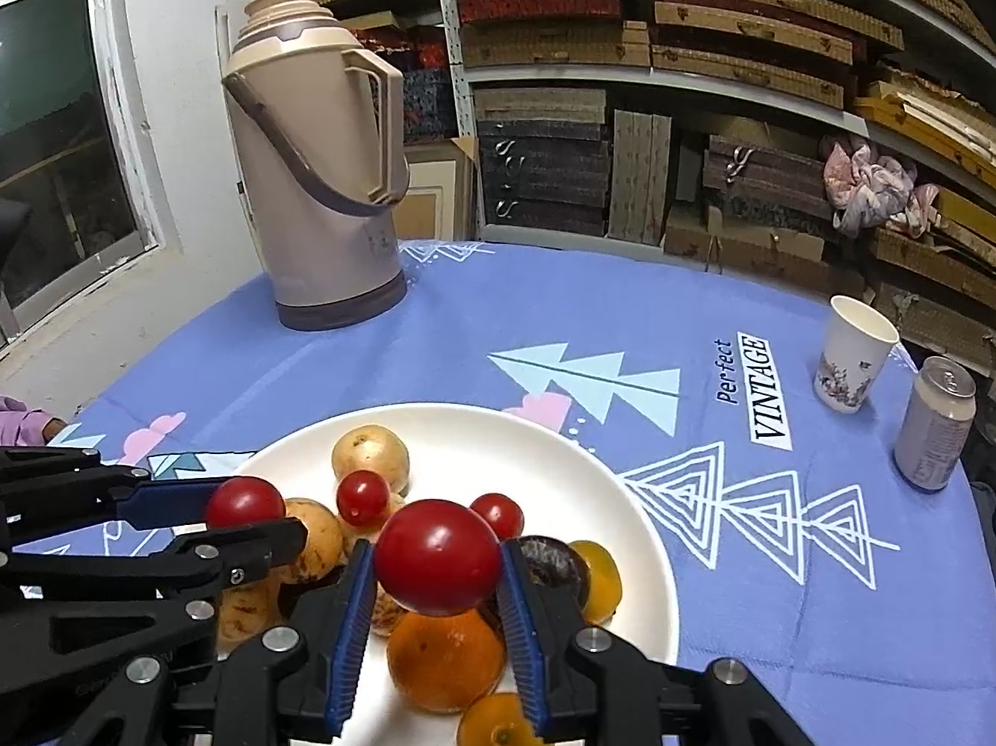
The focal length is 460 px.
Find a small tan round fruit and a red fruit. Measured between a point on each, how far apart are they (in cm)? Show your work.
Small tan round fruit: at (365, 449), depth ≈ 25.0 cm
Red fruit: at (435, 549), depth ≈ 10.7 cm
Offset across the image ≈ 4.4 cm
Depth offset = 25.0 - 10.7 = 14.3 cm
Straight-line distance = sqrt(offset across the image^2 + depth offset^2) = sqrt(4.4^2 + 14.3^2) = 15.0 cm
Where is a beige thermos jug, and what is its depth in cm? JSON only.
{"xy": [323, 175], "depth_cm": 36.7}
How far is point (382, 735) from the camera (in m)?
0.17
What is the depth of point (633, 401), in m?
0.32
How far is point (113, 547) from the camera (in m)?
0.27
